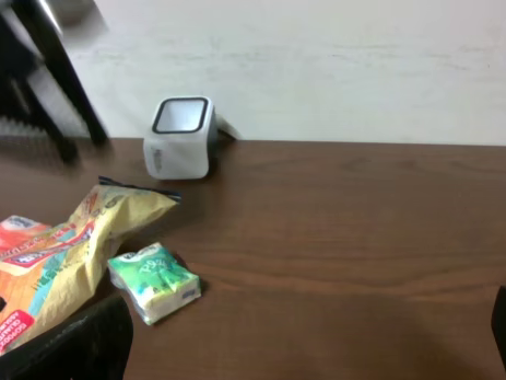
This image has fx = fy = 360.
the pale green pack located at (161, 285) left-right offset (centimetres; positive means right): -11.9
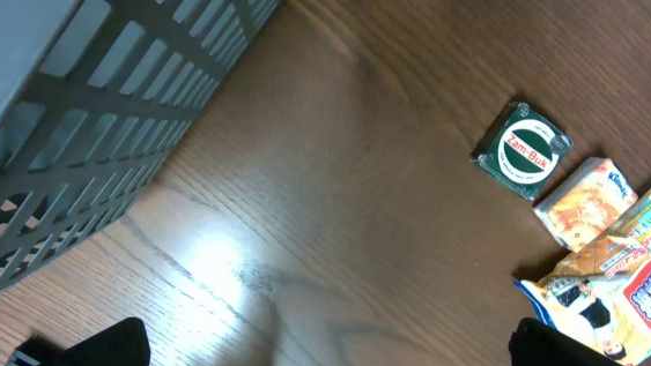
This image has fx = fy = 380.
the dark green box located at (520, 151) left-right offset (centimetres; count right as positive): 17.0
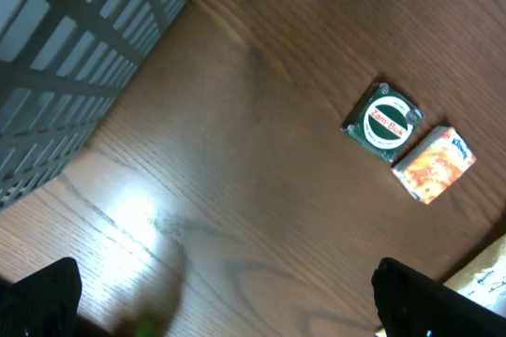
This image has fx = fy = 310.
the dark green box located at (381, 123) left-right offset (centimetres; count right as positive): 17.0
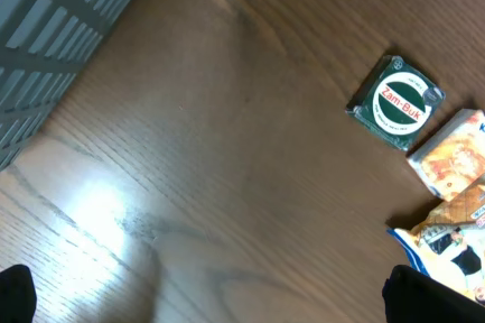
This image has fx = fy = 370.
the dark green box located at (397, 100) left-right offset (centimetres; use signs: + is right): 17.2
